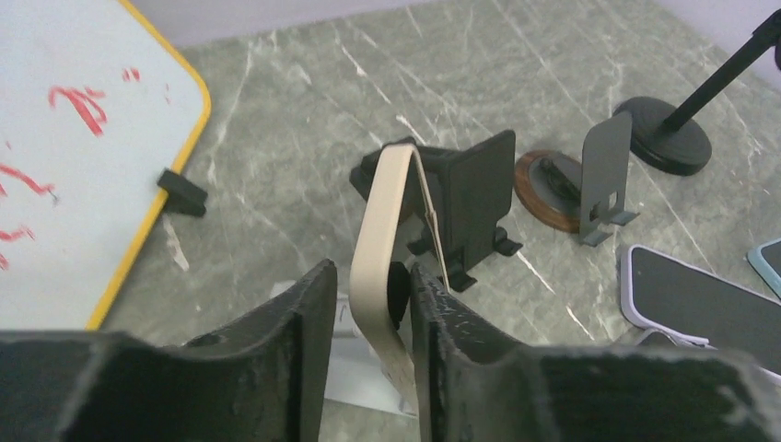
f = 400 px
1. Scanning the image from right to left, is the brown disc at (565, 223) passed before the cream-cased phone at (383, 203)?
Yes.
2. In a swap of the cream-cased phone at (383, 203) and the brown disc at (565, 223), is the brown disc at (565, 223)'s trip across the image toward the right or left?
Left.
